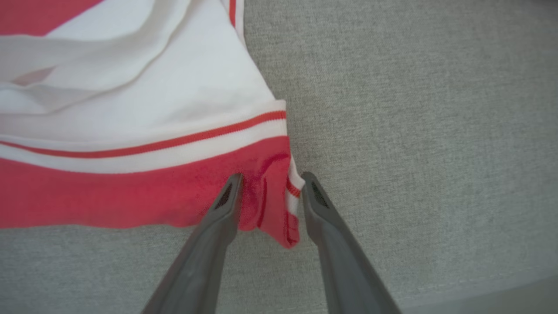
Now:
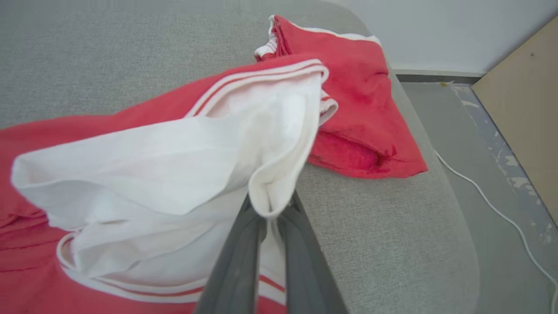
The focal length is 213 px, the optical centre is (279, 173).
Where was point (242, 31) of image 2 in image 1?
out of view
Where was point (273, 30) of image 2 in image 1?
out of view
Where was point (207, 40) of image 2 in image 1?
out of view
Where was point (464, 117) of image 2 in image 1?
out of view
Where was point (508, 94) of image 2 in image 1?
out of view
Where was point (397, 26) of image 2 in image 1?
out of view
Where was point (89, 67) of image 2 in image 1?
out of view
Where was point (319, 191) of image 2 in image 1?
[483, 10]
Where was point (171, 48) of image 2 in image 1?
out of view
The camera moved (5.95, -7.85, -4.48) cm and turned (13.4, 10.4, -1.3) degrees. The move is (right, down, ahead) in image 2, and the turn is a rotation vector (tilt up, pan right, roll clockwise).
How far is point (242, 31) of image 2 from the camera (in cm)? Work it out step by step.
Match in image 1: out of view, so can't triangulate
Depth by eye ~ 27.3 cm
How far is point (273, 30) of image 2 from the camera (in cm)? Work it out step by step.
Match in image 1: out of view, so can't triangulate
Depth by eye ~ 21.2 cm
